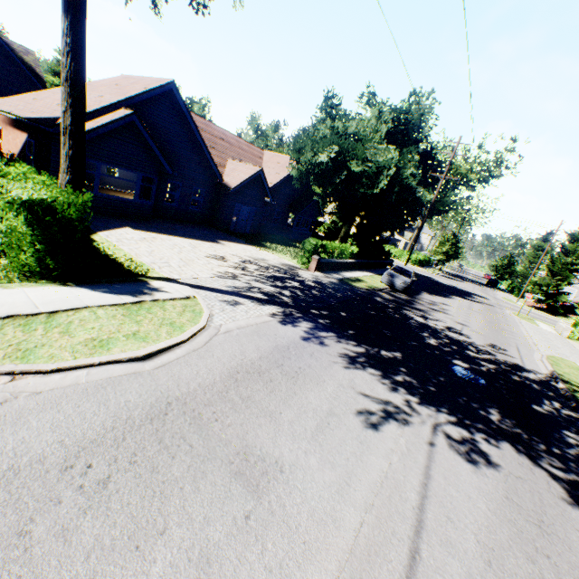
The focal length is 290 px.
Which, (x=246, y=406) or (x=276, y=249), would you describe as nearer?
(x=246, y=406)

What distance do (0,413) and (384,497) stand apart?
524cm

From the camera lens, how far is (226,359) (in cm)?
622

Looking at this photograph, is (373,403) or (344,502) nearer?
(344,502)

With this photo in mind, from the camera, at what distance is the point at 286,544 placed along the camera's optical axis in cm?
323

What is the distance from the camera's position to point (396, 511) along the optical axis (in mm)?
4039

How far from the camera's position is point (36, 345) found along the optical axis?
4801mm

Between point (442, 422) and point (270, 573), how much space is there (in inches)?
201

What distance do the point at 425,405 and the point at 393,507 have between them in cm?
343

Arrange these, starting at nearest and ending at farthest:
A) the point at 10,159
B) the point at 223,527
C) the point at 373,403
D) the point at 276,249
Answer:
the point at 223,527, the point at 373,403, the point at 10,159, the point at 276,249

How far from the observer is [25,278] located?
690cm

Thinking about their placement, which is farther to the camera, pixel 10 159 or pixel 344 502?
pixel 10 159

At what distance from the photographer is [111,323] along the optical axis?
604 cm

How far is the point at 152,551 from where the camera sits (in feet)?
9.22

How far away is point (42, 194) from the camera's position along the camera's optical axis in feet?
20.6

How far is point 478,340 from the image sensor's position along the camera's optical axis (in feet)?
47.4

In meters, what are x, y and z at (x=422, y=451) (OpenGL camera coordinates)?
(2.48, -3.01, -5.37)

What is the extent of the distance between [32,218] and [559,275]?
5250cm

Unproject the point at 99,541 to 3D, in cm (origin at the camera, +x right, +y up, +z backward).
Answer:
(-181, -240, -276)

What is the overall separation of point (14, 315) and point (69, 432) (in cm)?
314

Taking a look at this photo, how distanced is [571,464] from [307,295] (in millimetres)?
8991

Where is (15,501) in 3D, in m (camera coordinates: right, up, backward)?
(-2.69, -2.09, -2.85)

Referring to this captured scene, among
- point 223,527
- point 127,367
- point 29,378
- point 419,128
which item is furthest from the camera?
point 419,128
